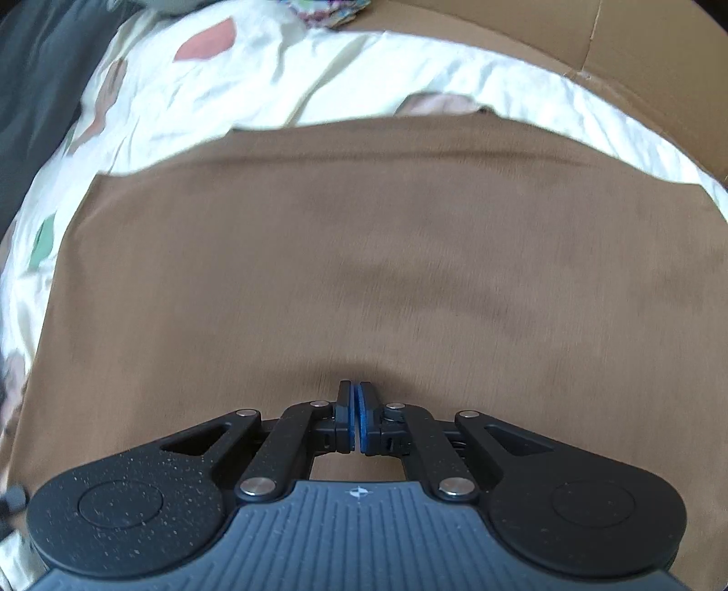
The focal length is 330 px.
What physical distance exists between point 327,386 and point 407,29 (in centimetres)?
41.4

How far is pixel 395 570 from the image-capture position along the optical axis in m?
0.04

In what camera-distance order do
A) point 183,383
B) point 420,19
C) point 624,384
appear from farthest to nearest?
point 420,19, point 183,383, point 624,384

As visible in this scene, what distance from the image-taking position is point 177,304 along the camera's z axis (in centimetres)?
19.6

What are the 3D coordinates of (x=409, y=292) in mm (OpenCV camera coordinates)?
(26, -6, 176)

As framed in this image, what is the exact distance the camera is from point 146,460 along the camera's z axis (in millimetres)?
53

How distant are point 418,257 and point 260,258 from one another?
0.303 feet

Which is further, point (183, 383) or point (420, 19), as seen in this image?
point (420, 19)

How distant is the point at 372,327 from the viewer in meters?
0.17

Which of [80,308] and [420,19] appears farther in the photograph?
[420,19]

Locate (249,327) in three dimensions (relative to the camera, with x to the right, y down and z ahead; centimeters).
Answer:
(-6.3, 1.3, 18.3)

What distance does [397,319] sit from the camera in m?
0.17

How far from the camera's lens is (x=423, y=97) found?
0.23 meters

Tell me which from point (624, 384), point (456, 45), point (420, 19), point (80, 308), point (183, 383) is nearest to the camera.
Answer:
point (624, 384)

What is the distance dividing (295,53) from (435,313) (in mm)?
294

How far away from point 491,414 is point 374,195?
14.1 centimetres

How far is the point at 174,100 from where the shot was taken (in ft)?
0.88

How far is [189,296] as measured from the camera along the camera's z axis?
19.6 cm

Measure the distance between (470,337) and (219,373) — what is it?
0.14 metres

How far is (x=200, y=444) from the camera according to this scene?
6.9 cm

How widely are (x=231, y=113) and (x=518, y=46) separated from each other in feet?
1.10

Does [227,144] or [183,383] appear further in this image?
[227,144]

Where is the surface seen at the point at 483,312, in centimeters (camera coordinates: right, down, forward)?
(6.4, 0.5, 16.7)
